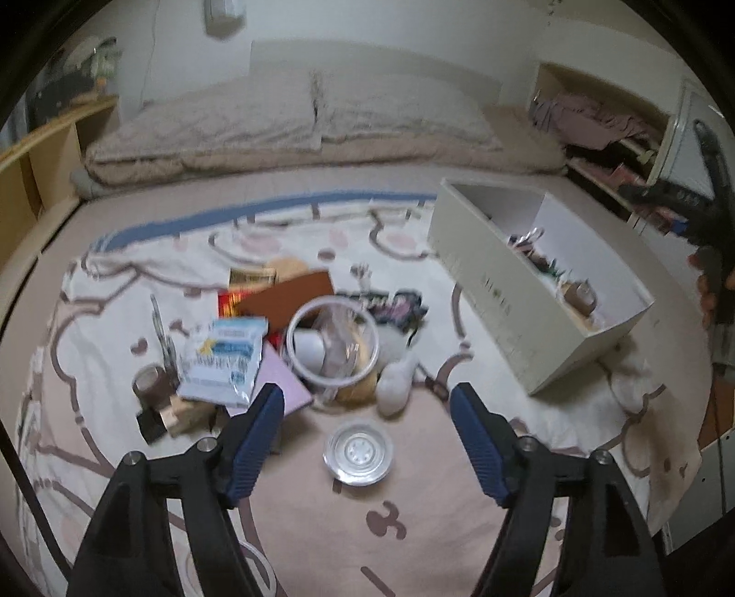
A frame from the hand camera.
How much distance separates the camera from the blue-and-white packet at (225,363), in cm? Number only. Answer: 21.1
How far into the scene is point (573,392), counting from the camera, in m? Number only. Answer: 0.276
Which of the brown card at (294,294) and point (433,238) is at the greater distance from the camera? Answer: point (433,238)
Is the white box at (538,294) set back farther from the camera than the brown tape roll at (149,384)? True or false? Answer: true
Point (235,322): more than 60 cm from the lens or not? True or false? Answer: false
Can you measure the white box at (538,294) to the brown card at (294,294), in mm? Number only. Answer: 243
